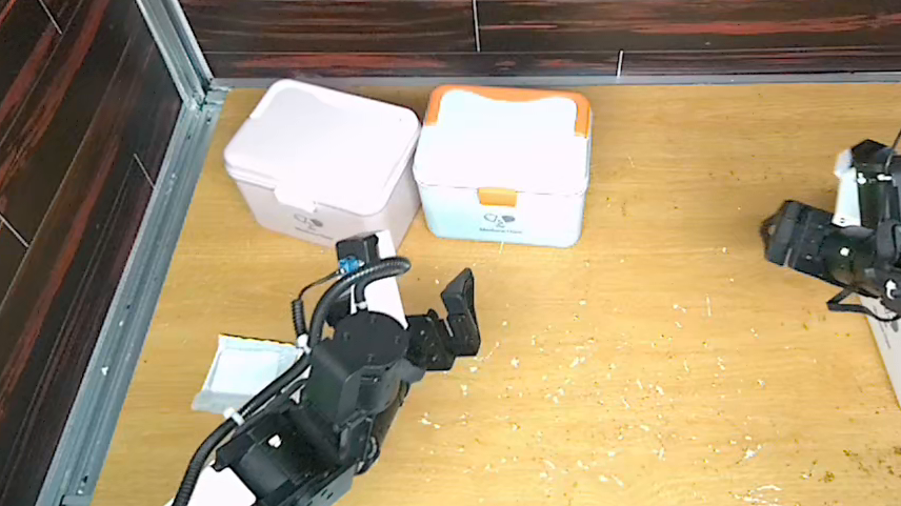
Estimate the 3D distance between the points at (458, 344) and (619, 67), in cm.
65.6
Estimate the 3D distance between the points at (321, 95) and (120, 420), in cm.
44.8
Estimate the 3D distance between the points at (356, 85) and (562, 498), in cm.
69.7
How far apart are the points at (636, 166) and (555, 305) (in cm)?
25.4
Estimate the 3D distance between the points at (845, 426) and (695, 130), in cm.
46.2
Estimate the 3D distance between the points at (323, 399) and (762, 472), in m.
0.528
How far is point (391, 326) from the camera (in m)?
0.606
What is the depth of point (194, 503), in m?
0.529
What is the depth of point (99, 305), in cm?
100.9
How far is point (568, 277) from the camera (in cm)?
100.8
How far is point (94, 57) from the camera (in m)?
0.968
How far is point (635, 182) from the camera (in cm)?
111.4
